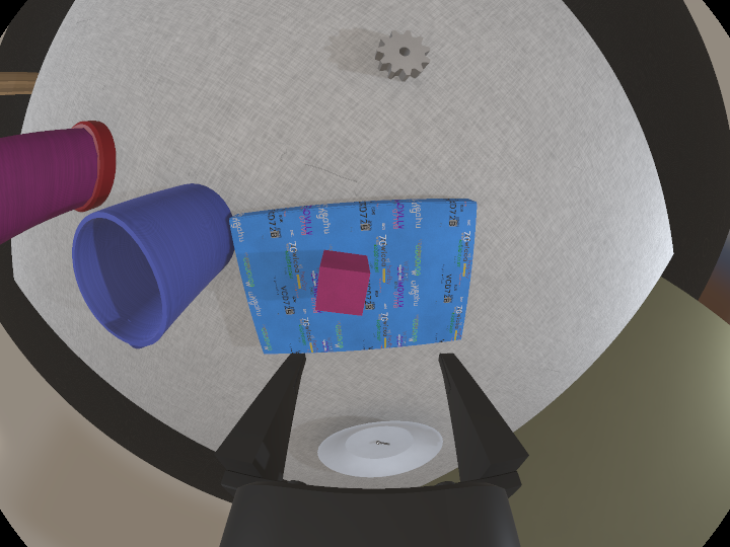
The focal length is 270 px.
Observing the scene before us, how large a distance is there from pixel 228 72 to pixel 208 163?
7.4 centimetres

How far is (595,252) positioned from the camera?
22.3 cm

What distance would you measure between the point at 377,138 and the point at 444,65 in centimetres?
8.0

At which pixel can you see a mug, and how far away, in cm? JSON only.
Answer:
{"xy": [172, 248], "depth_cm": 11.5}

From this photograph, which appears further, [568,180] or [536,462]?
[536,462]

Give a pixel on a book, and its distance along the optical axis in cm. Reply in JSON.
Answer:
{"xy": [402, 265], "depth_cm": 19.9}

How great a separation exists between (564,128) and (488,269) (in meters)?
0.153

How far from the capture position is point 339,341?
225mm

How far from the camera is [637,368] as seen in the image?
294 millimetres

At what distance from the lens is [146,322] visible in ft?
0.446

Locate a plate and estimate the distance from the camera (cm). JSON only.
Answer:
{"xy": [380, 457], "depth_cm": 33.8}

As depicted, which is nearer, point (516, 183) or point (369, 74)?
point (369, 74)

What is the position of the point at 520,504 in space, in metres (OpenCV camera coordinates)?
(0.297, 0.443, 0.319)

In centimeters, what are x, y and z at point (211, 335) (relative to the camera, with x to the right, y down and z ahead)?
(-15.4, 6.3, 23.7)

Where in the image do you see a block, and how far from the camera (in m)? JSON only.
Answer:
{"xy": [343, 283], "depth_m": 0.168}

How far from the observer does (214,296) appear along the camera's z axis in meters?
0.219

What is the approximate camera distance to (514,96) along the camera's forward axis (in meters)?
0.161

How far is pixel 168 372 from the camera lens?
0.258m

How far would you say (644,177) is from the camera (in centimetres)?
18.6

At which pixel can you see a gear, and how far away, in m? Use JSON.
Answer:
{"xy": [398, 61], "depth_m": 0.138}

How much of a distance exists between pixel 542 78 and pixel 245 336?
0.360m

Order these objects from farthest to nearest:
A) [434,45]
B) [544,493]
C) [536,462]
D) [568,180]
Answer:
[536,462]
[544,493]
[568,180]
[434,45]
